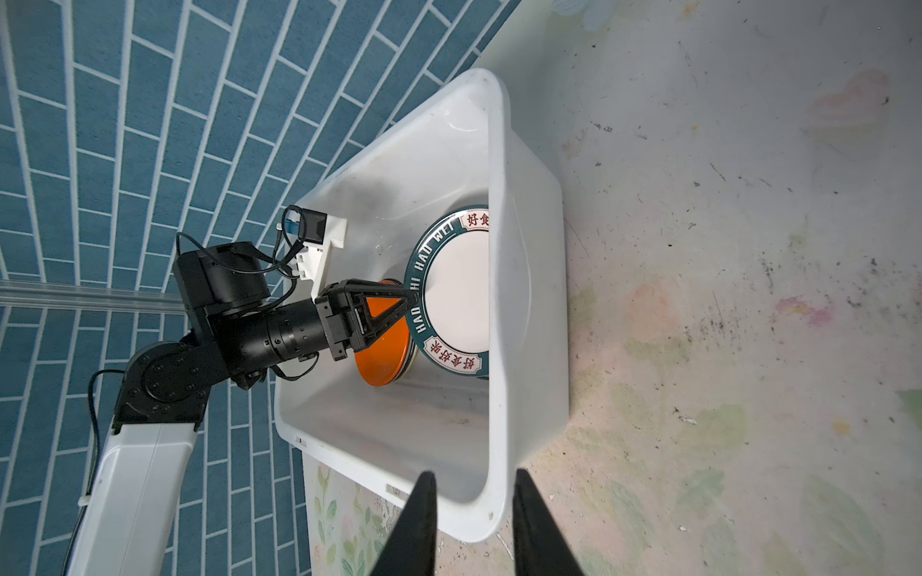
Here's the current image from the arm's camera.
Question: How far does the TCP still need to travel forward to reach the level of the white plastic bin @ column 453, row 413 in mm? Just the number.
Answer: 255

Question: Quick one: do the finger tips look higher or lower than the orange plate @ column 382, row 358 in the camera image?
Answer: Lower.

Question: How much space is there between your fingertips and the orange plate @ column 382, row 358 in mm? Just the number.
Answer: 421

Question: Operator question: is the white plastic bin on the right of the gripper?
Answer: Nope.

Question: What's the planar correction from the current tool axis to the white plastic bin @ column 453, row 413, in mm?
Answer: 17 left and 225 down

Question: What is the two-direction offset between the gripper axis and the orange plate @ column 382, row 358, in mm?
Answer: 126 left and 208 down

